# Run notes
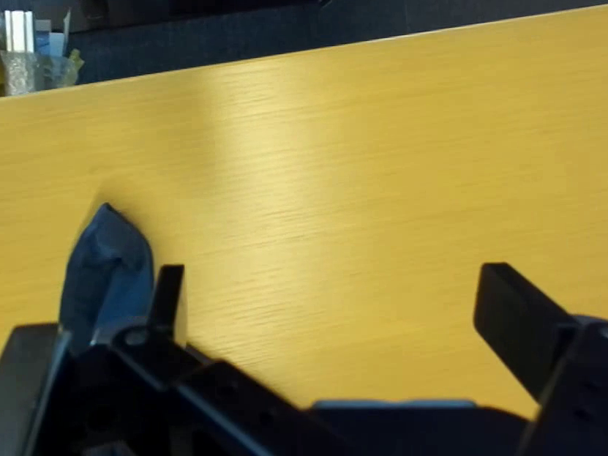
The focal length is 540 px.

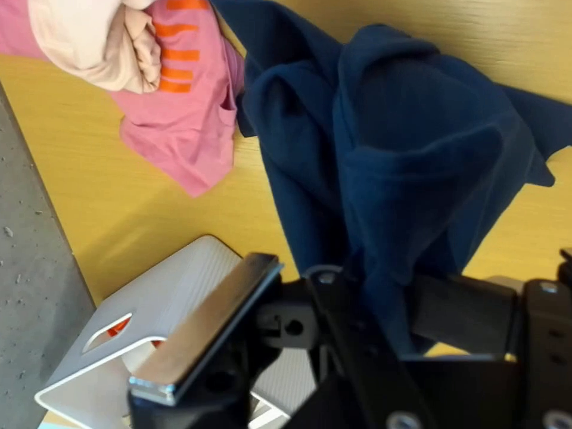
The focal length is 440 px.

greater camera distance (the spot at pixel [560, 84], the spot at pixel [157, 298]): spot at pixel [157, 298]
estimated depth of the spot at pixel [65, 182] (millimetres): 535
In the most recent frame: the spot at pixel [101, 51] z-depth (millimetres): 335
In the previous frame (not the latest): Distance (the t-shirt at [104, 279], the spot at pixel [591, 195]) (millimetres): 456
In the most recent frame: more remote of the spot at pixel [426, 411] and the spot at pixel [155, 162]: spot at pixel [155, 162]
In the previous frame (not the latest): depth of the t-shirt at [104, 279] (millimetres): 437
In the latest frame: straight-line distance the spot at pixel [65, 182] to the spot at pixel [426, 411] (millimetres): 550
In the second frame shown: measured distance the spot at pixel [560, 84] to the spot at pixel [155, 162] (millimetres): 388
